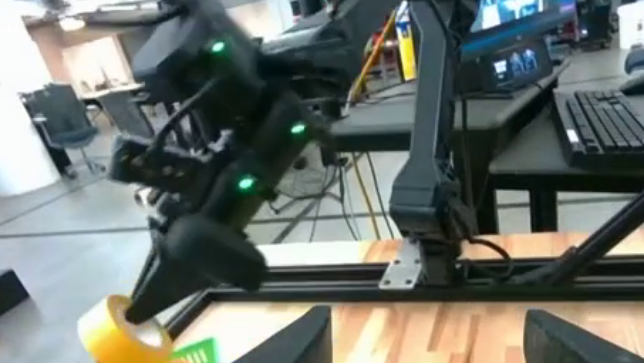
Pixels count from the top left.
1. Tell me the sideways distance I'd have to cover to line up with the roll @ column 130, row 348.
left 204 mm
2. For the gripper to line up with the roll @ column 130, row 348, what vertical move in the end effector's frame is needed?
down 132 mm
